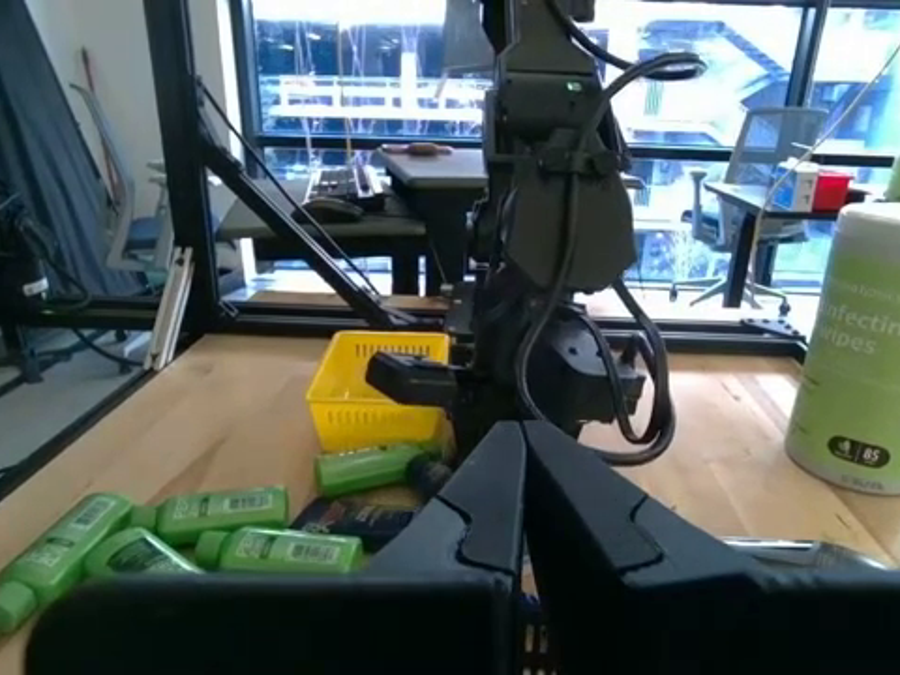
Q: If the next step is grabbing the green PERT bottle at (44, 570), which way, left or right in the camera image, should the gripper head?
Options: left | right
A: left
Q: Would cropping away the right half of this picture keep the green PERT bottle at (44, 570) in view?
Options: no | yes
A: yes
